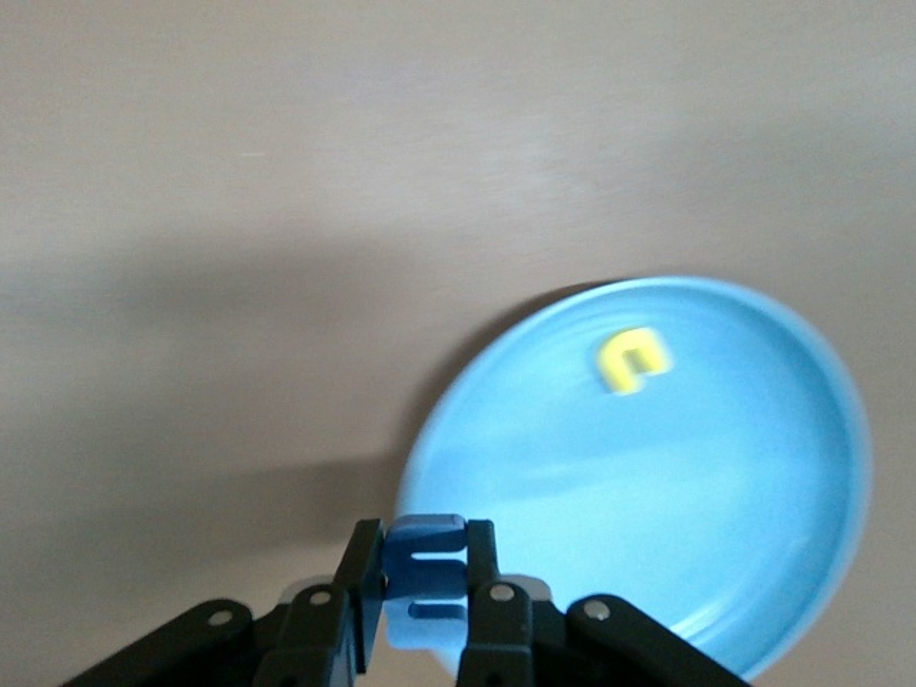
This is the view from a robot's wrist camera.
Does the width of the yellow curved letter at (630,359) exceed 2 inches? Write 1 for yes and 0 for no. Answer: 0
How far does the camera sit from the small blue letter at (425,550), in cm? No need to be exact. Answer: Roughly 14 centimeters
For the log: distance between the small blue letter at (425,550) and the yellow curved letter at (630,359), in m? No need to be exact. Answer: Roughly 0.13 meters
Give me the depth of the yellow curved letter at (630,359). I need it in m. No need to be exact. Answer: Roughly 0.23 meters
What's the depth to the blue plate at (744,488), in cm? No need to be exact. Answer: Roughly 25 centimeters
